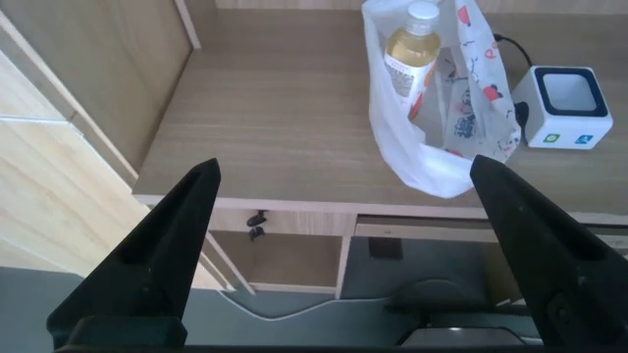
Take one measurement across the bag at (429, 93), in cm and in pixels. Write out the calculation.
Real size ≈ 20.4 cm
Endpoints: (369, 109), (505, 74)
Apparent size = √((505 − 369)² + (109 − 74)²) = 140 px
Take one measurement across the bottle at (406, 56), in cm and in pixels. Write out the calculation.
Real size ≈ 5.9 cm
Endpoints: (387, 49), (432, 65)
Apparent size = √((432 − 387)² + (65 − 49)²) = 48 px
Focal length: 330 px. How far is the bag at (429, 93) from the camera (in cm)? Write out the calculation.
Distance = focal length × real size ÷ apparent size = 330 × 20.4 ÷ 140 = 48.1 cm
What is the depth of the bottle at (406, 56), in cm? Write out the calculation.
Distance = focal length × real size ÷ apparent size = 330 × 5.9 ÷ 48 = 40.6 cm
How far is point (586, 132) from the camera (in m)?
0.444
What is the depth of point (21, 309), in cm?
108.6
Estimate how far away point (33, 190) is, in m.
0.529
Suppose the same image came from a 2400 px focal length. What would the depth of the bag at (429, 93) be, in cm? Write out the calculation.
Distance = focal length × real size ÷ apparent size = 2400 × 20.4 ÷ 140 = 349.7 cm
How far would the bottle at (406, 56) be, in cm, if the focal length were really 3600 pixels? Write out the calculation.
Distance = focal length × real size ÷ apparent size = 3600 × 5.9 ÷ 48 = 442.5 cm
